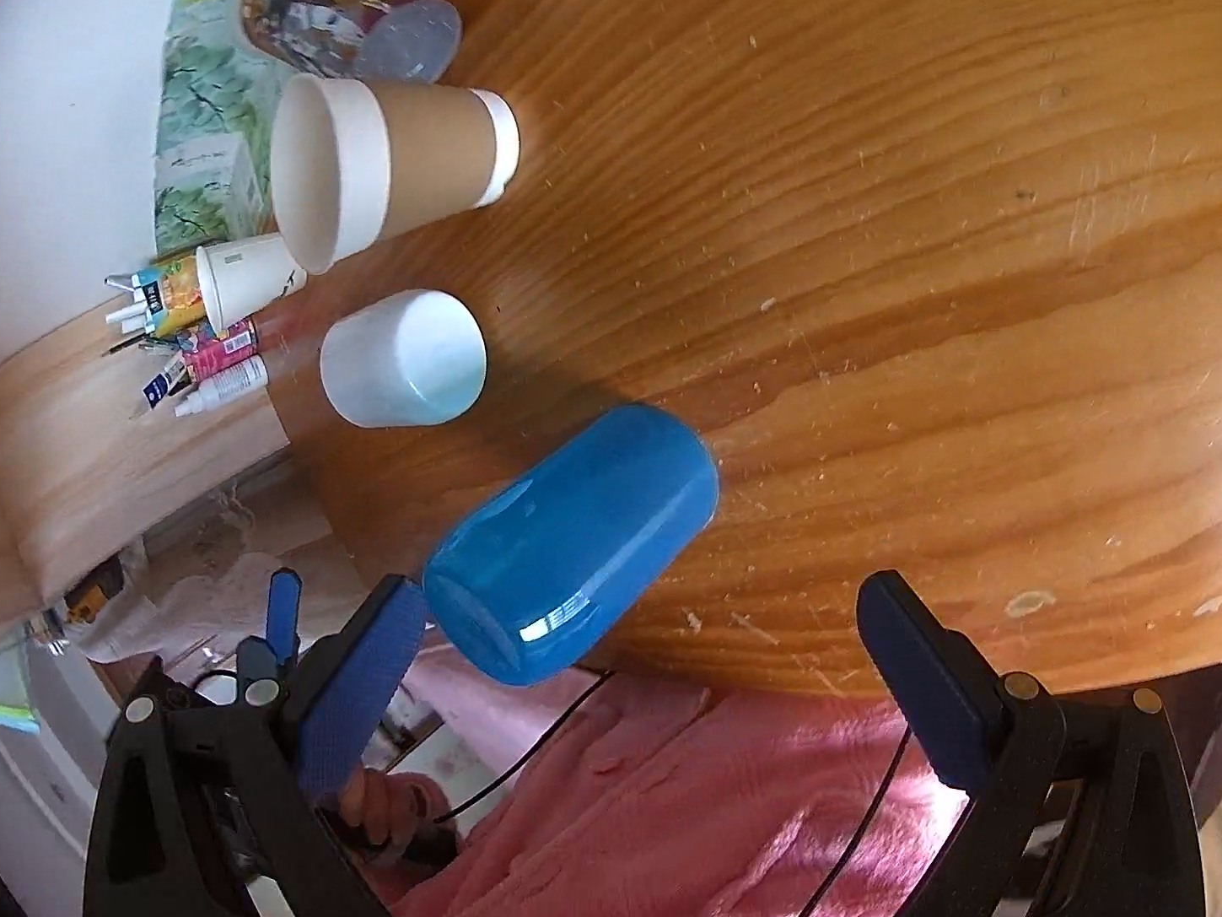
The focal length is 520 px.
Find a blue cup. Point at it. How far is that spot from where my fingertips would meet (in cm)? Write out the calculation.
Where the fingertips would meet: pixel (648, 570), depth ≈ 12.9 cm
Blue cup: pixel (552, 559), depth ≈ 14.9 cm
Ahead = object depth - fingertip depth = 14.9 - 12.9 = 2.0 cm
Right of the fingertips ≈ -2.8 cm
Down from the fingertips ≈ 0.3 cm
Distance = √(ahead² + right² + down²) = √(2.0² + (-2.8)² + 0.3²) = 3.5 cm
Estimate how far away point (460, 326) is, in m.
0.22
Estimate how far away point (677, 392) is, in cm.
19.1
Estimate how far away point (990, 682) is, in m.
0.07
